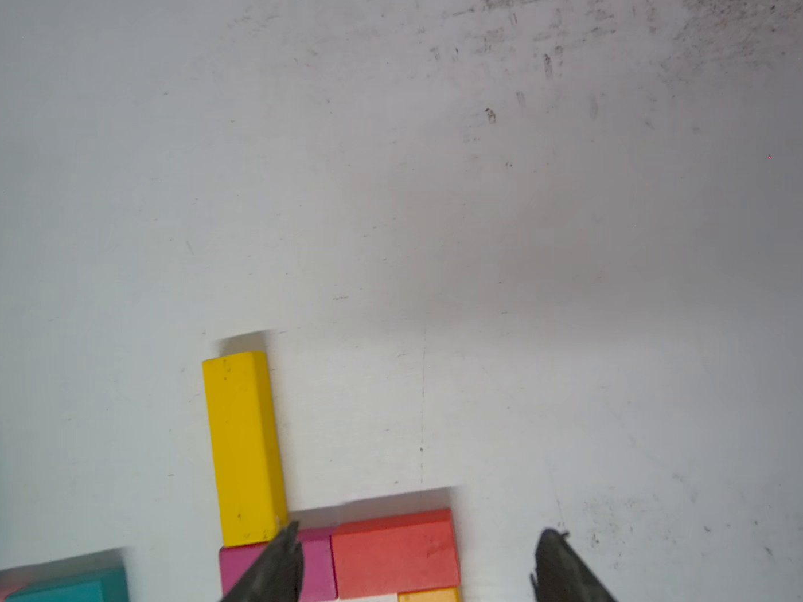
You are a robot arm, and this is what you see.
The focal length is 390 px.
| lateral correction for the magenta block at (237, 558) | left |
| lateral correction for the yellow bar at (237, 374) | left |
| Image vertical correction to aim the jaws at the magenta block at (237, 558) | down |
| forward gap from the gripper tips along the gripper's axis to the yellow bar at (237, 374) | 110 millimetres |
| camera range to the magenta block at (237, 558) | 196 millimetres |
